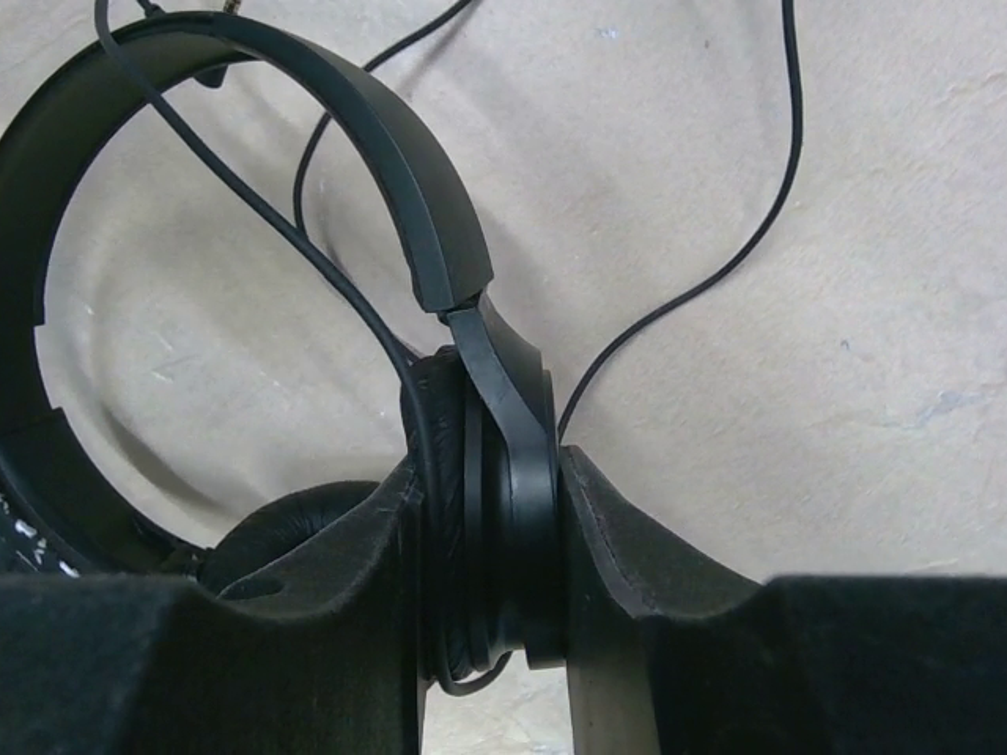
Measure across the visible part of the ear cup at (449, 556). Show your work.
True size ≈ 6.0 cm
Edges: (437, 352), (457, 678)
Size in the image = √((457 - 437)² + (678 - 352)²) = 327 px
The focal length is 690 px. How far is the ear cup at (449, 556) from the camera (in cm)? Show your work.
Distance from the camera = focal length × true size / size in the image = 690 × 6.0 / 327 = 12.7 cm
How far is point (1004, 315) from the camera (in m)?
0.203
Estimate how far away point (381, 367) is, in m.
0.220
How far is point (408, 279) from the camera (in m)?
0.214
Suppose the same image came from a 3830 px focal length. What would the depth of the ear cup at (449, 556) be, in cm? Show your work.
Distance from the camera = focal length × true size / size in the image = 3830 × 6.0 / 327 = 70.3 cm
